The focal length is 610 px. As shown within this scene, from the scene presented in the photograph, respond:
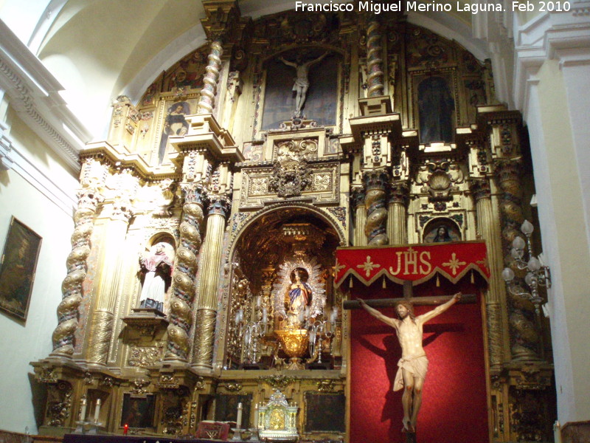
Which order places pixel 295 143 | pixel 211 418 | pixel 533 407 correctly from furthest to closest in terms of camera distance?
pixel 295 143 → pixel 211 418 → pixel 533 407

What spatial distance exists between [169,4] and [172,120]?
8.69 ft

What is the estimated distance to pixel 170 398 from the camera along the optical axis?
10.4 metres

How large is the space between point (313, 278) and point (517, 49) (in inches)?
236

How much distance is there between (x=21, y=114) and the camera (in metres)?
11.3

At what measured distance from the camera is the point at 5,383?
10.4 meters

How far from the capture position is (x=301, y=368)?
11.3m

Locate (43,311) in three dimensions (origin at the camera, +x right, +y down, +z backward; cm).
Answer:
(-479, 171, -1162)

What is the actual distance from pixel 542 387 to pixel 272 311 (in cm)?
538

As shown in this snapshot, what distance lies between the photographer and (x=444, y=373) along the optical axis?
8.18 meters

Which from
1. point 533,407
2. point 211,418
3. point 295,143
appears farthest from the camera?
point 295,143

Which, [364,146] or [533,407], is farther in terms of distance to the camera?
[364,146]

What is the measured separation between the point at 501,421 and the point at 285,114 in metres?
7.63

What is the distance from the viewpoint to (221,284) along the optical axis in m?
11.7

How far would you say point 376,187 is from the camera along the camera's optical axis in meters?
10.9

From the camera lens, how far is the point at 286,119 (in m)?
13.4

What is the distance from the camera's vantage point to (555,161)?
7672 mm

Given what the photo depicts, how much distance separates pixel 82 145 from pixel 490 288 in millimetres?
8550

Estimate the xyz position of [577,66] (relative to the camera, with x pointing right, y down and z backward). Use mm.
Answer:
(3677, -2023, -7945)

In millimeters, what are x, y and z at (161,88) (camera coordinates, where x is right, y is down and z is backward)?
(-3184, -3184, -14578)

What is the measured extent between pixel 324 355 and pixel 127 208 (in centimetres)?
509

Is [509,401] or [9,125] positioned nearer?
[509,401]
